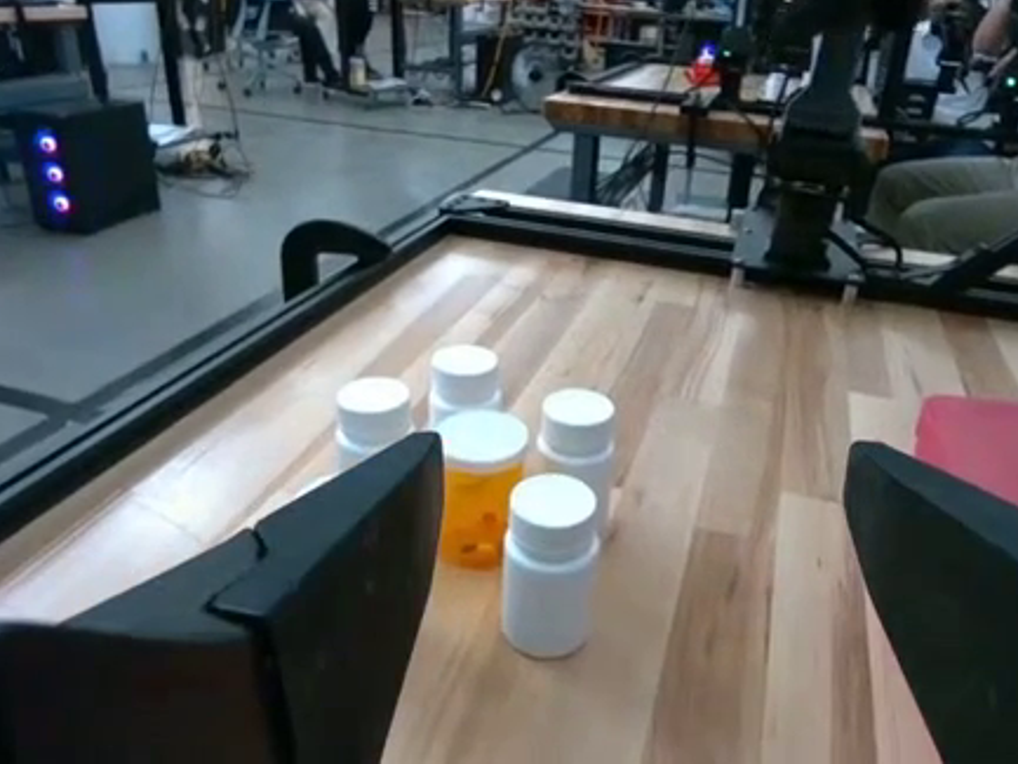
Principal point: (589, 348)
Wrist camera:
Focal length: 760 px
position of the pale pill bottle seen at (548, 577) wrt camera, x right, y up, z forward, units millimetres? [-16, -92, 306]
